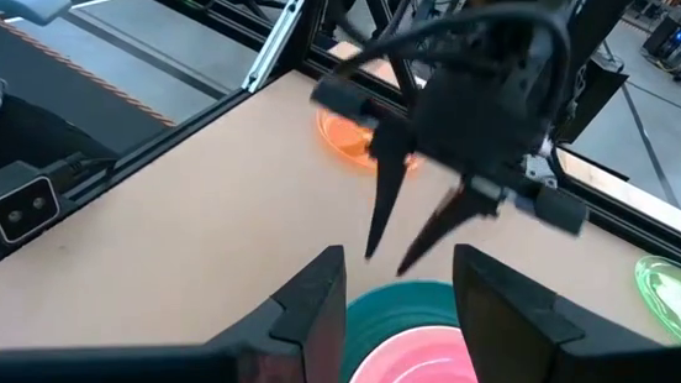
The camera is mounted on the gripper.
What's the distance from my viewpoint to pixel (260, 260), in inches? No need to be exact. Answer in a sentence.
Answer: From the viewpoint of this photo, pixel (260, 260) is 15 inches away.
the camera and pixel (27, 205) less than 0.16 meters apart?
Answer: no
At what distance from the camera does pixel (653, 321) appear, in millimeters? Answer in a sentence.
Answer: Measured from the camera, pixel (653, 321) is 473 millimeters away.
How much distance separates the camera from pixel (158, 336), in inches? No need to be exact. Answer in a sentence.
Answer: From the viewpoint of this photo, pixel (158, 336) is 12 inches away.
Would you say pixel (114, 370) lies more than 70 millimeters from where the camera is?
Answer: no
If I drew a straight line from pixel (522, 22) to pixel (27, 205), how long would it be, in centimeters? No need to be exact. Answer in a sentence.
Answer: The real-world distance between pixel (522, 22) and pixel (27, 205) is approximately 34 centimeters.
